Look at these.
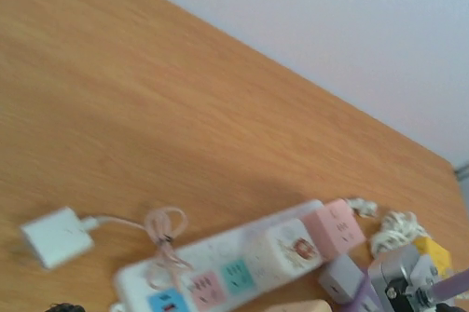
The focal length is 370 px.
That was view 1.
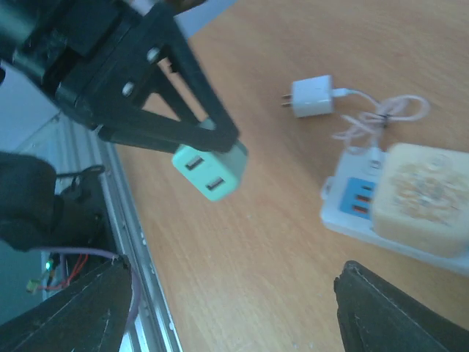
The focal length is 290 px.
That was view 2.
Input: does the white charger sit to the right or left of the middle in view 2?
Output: right
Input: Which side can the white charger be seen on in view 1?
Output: left
